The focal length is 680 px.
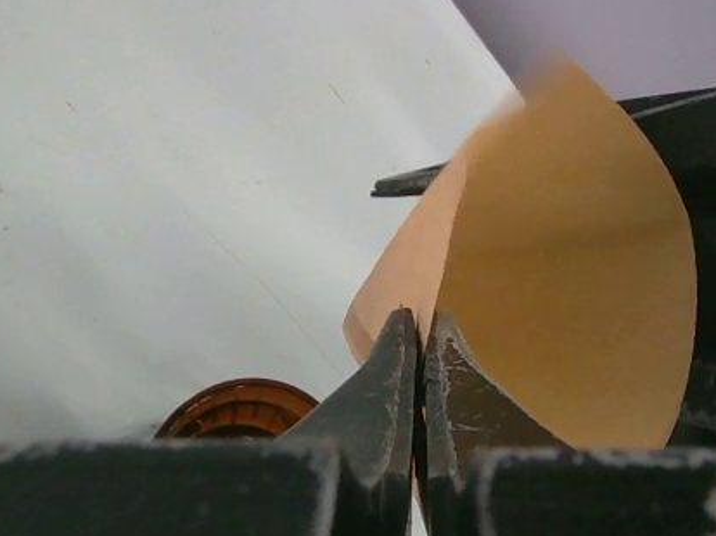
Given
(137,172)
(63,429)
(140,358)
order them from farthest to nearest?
(137,172) > (140,358) > (63,429)

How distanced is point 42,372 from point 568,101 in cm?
41.2

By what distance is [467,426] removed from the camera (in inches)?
3.35

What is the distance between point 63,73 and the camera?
539mm

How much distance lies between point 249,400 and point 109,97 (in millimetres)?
318

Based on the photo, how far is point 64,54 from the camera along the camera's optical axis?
1.791 feet

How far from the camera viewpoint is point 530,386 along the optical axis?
166 millimetres

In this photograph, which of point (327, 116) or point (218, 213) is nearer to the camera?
point (218, 213)

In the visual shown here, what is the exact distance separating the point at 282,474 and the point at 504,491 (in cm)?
1.1

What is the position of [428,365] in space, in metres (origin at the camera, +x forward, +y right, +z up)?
(0.111, 0.012, -0.016)

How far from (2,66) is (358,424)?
532 millimetres

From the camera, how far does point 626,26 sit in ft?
2.442

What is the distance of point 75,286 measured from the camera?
48.8cm

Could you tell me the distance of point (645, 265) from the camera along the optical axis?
16.2cm

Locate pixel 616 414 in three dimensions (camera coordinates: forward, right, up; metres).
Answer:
(0.166, 0.066, -0.037)

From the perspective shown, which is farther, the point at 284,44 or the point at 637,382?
the point at 284,44

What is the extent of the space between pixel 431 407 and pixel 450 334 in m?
0.035

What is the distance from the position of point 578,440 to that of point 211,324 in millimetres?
394

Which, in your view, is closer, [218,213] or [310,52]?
[218,213]

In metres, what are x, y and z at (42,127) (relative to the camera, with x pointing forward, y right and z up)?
(0.517, -0.230, 0.104)

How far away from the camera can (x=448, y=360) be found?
0.366 ft

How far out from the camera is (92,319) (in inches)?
19.11

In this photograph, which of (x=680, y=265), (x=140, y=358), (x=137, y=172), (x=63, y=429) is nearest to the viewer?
(x=680, y=265)
